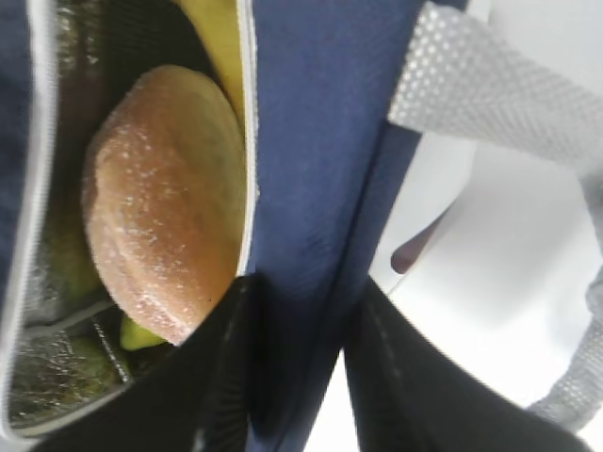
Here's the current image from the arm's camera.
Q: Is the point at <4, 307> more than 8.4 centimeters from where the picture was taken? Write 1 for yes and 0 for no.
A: 1
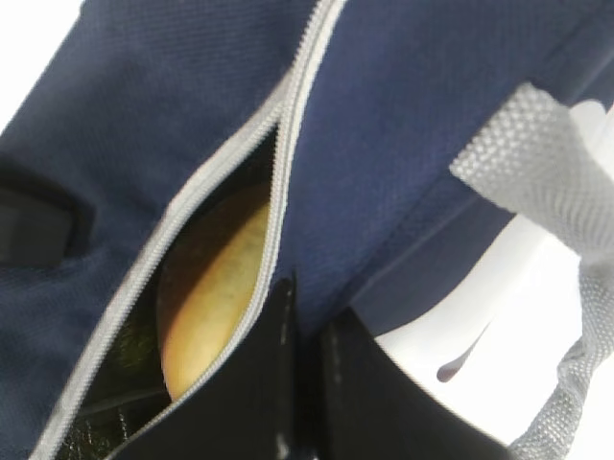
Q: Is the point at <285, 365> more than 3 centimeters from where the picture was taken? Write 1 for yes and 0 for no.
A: 1
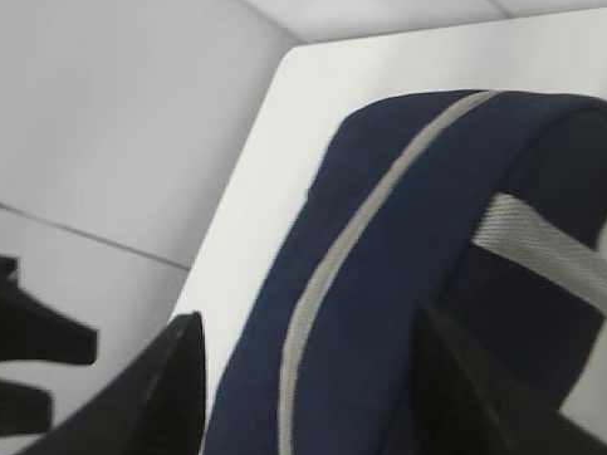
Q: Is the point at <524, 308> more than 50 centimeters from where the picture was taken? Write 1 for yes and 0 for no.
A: 0
